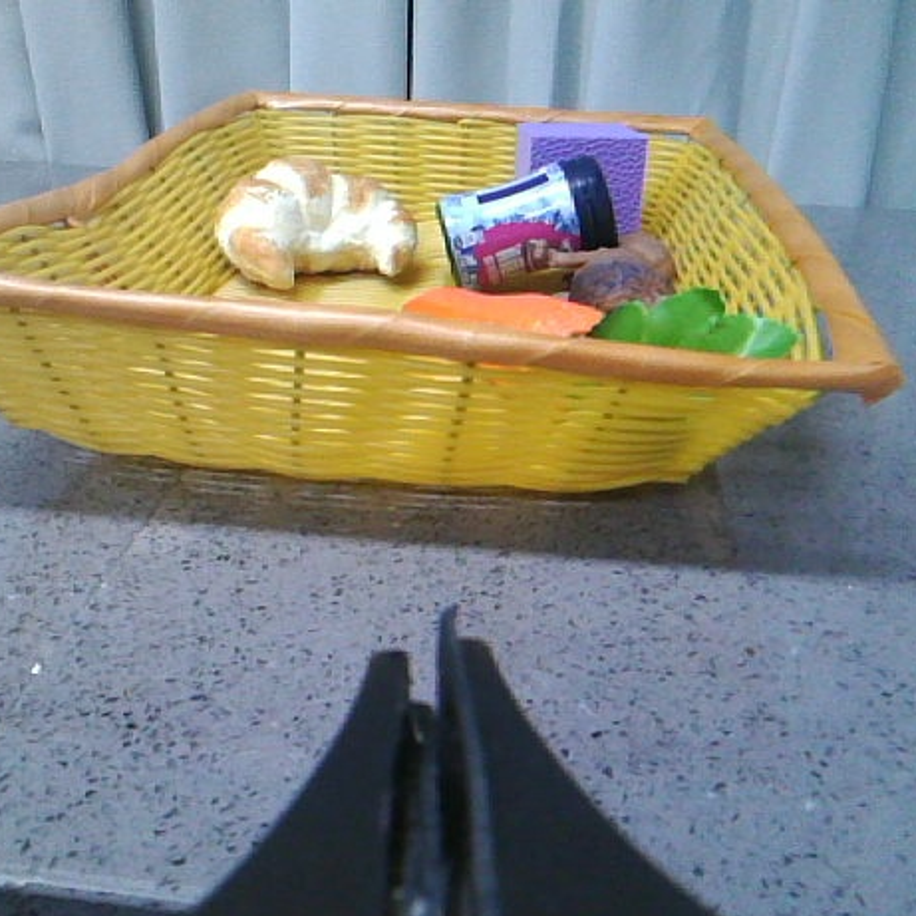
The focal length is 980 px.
Q1. Range to the purple block in cm? Round it. Say it as you would aloud.
A1. Forty-nine centimetres

Q2. How wide should I open the fingers to get around the croissant in cm? Round it. Say it as you would aloud.
A2. Five centimetres

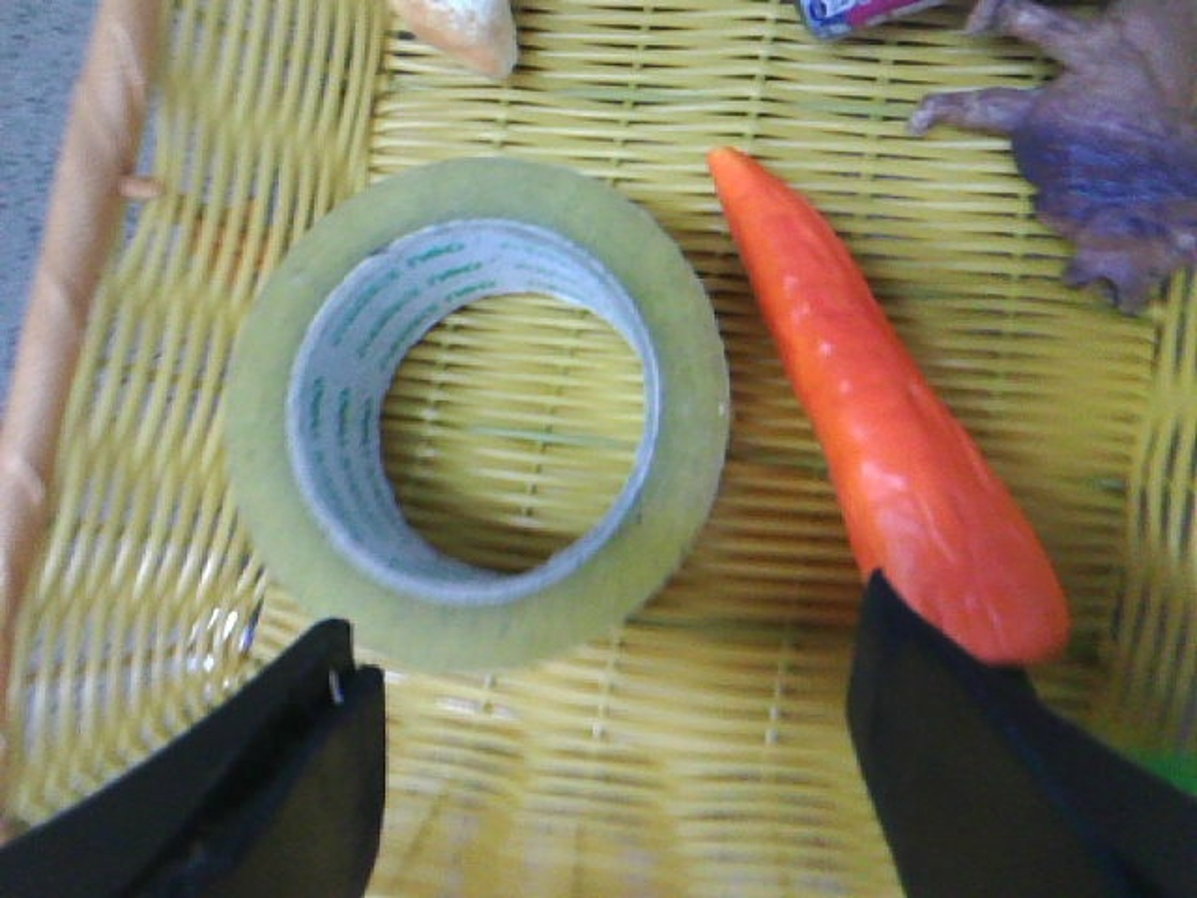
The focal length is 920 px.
Q3. Range to the tape in cm? Round it. Say it as you would aloud.
A3. Twenty centimetres

Q4. How wide should I open the fingers to get around the tape in cm? Round it. Say it as you would aloud.
A4. Eleven centimetres

